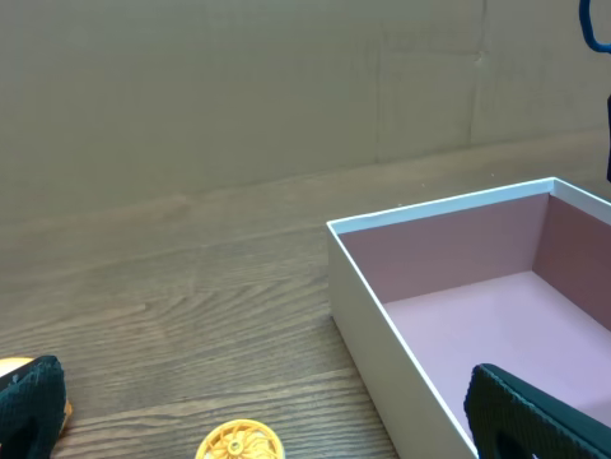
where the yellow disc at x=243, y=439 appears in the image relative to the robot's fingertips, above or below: below
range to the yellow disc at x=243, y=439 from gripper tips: 16.8 centimetres
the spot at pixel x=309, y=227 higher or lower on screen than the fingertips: higher
